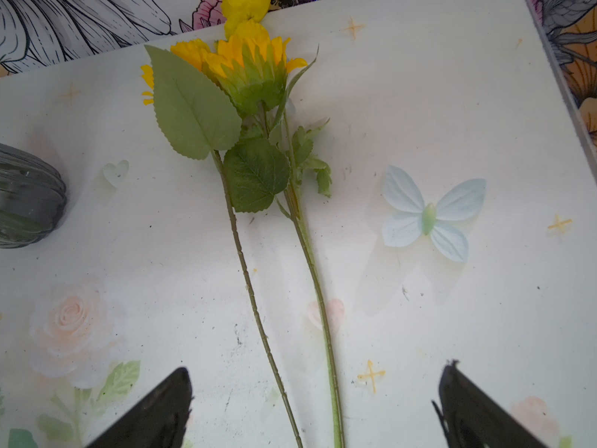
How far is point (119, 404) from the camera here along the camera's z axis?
260 mm

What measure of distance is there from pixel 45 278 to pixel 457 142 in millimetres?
484

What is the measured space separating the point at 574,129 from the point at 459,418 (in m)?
0.33

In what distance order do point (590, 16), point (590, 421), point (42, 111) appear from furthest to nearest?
1. point (42, 111)
2. point (590, 16)
3. point (590, 421)

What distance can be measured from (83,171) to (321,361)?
0.35 metres

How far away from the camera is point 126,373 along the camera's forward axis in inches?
10.47

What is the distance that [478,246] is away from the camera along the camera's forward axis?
0.778ft

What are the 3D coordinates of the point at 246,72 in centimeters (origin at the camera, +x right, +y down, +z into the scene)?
(-4.7, -12.9, 23.9)

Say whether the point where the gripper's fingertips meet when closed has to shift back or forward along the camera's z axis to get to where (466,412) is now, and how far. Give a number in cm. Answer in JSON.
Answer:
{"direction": "back", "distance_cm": 2.1}

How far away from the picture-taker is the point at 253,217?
0.28 metres

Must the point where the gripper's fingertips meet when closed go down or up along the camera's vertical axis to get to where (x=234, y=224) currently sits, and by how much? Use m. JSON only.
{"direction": "up", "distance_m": 0.053}

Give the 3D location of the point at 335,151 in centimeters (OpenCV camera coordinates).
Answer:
(4.3, -7.6, 28.3)

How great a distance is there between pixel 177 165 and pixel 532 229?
388mm

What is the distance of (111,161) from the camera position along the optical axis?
32.6 centimetres

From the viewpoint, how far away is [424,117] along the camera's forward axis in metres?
0.28

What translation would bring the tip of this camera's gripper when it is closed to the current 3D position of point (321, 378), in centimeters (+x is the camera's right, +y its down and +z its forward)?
(1.6, 8.4, 14.2)

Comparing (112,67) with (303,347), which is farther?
(112,67)

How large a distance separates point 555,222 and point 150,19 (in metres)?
0.52

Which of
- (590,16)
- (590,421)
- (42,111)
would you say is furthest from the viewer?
(42,111)

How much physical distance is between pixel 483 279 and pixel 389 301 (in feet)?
0.30

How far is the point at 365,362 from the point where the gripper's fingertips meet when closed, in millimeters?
165

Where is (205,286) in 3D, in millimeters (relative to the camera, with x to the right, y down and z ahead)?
(-99, 62, 273)

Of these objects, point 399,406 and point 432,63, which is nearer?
point 399,406

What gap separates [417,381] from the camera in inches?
8.68

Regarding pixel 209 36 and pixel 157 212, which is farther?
pixel 209 36

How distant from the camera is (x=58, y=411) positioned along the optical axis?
0.27m

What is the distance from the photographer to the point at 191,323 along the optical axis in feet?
0.87
